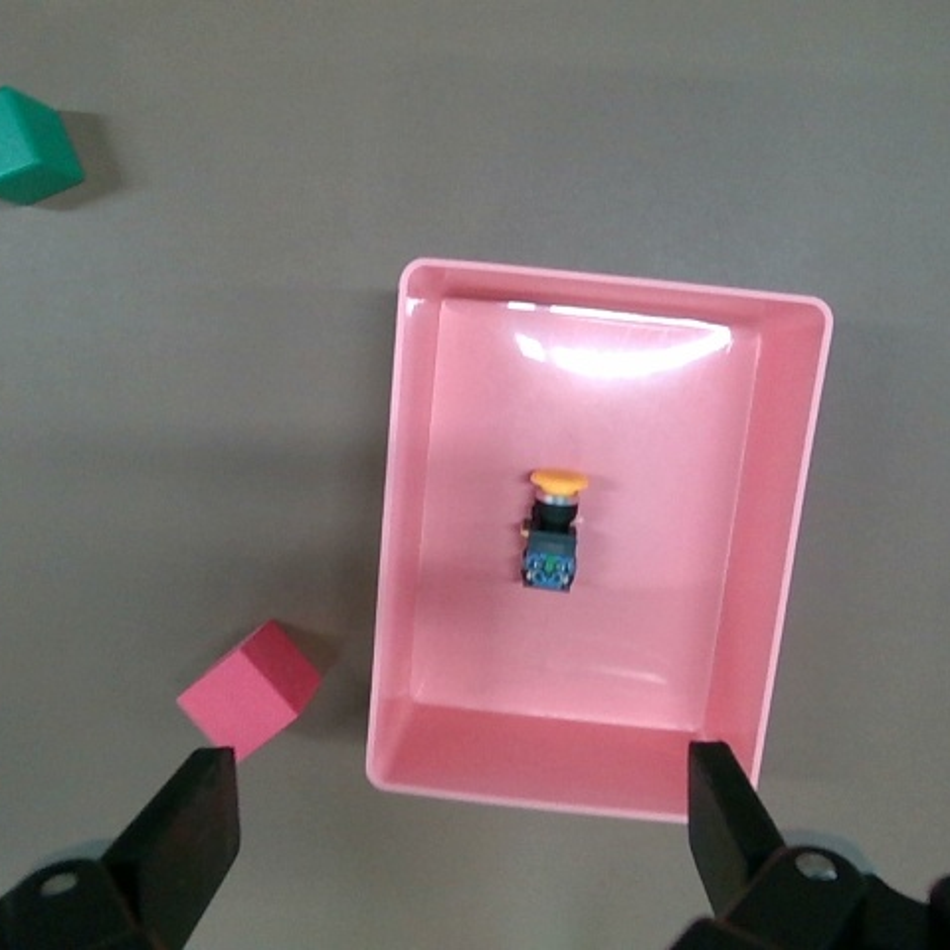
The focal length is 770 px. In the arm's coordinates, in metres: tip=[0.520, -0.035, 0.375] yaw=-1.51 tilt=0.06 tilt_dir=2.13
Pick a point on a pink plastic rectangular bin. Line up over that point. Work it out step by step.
Pink plastic rectangular bin: at (519, 693)
Going straight down, the gripper lands at: (522, 484)
Error right in the picture: about -0.003 m
Error up in the picture: about -0.155 m
Picture right, in the arm's axes = (cos(yaw), sin(yaw)) = (cos(-1.51), sin(-1.51)) = (0.061, -0.998)
Picture up, in the arm's axes = (-sin(yaw), cos(yaw)) = (0.998, 0.061)
Move = error right * picture right + error up * picture up = -0.003 * (0.061, -0.998) + (-0.155) * (0.998, 0.061) = (-0.155, -0.006) m
Goal = tip + move = (0.520, -0.035) + (-0.155, -0.006) = (0.365, -0.041) m
Length of the move = sqrt((-0.155)^2 + (-0.006)^2) = 0.155 m
Lined up already (within 0.02 m)? 0.155 >= 0.02, so no
